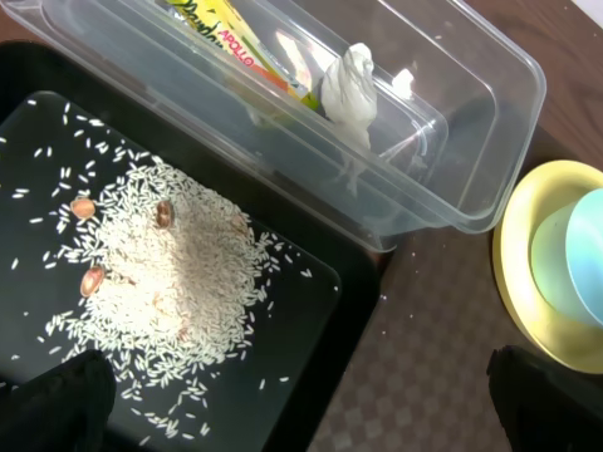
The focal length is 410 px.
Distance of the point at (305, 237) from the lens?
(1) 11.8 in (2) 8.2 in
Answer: 1
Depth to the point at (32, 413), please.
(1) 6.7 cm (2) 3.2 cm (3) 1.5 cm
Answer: 1
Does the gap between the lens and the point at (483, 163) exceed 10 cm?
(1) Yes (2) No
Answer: 1
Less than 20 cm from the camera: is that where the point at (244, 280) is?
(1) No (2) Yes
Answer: 1
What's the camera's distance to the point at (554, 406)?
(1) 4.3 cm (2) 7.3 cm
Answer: 2
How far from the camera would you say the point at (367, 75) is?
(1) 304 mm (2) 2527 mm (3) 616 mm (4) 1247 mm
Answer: 1
